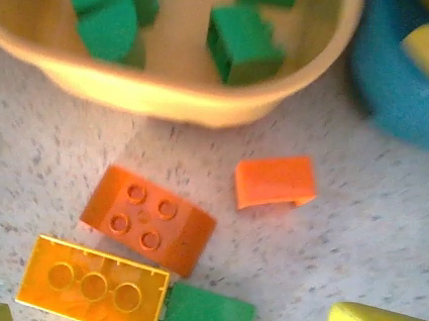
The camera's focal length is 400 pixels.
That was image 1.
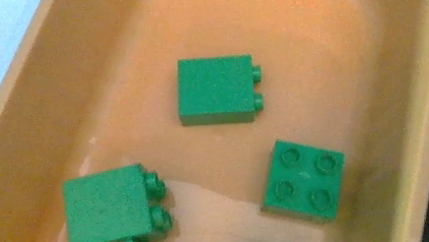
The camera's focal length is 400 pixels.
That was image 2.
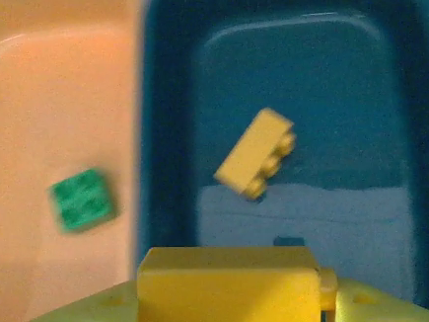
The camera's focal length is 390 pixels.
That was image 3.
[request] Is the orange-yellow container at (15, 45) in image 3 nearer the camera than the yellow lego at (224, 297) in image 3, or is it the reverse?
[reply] The yellow lego.
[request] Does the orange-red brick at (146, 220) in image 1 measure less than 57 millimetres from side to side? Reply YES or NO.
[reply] YES.
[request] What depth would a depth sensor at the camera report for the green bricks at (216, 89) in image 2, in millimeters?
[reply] 202 millimetres.
